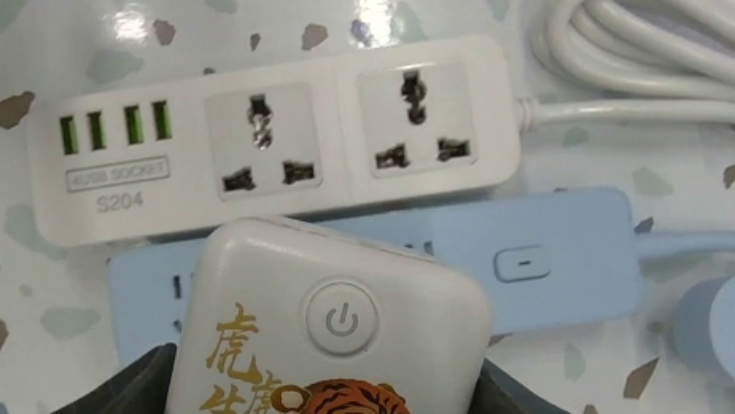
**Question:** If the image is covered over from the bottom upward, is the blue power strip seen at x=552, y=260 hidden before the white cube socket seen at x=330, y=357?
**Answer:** no

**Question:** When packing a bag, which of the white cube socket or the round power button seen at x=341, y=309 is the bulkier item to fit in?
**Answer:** the white cube socket

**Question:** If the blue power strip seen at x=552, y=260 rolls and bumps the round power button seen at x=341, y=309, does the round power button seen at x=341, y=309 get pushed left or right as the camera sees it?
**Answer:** left

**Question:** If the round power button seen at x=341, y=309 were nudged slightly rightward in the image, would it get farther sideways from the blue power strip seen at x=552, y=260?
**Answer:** no

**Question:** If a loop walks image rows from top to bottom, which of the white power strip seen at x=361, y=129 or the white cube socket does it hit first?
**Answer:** the white power strip

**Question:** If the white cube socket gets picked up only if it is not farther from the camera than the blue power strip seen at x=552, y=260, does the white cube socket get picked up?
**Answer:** yes

